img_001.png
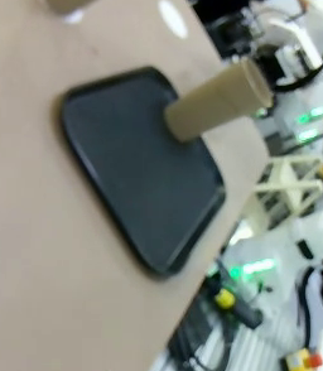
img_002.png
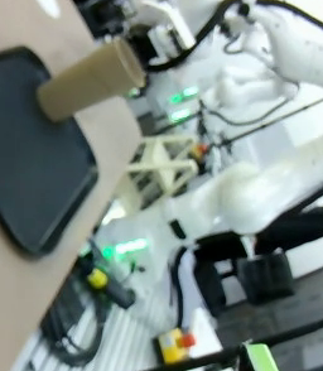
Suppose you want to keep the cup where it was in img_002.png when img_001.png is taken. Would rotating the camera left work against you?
Yes.

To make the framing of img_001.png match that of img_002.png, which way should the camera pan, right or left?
Right.

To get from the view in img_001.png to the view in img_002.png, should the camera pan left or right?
Right.

